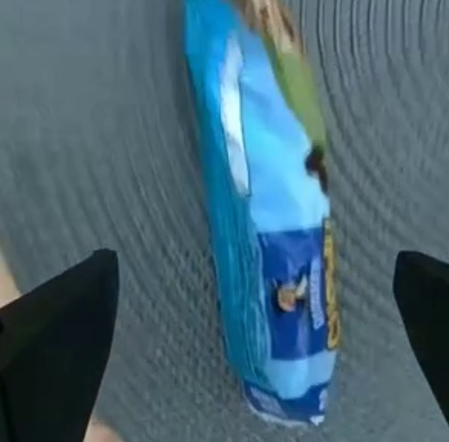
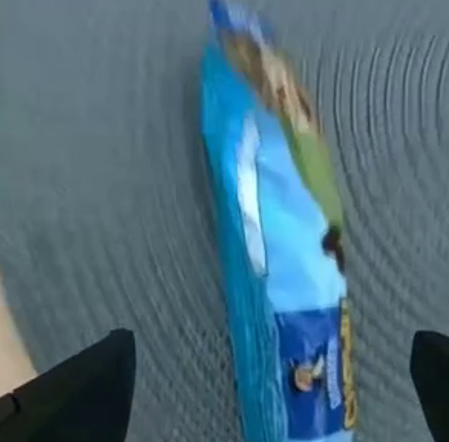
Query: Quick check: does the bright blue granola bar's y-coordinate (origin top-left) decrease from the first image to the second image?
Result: no
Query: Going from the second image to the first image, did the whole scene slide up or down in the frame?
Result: up
